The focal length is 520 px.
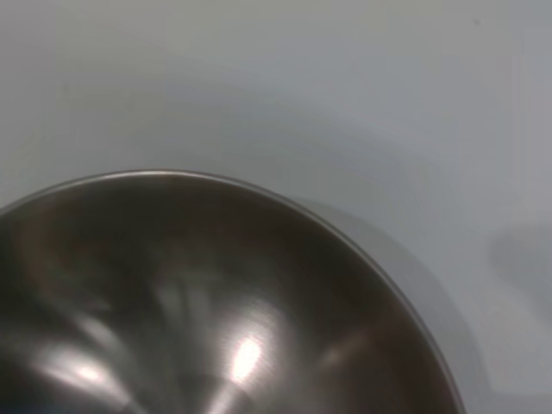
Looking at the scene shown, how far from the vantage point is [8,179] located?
0.26m
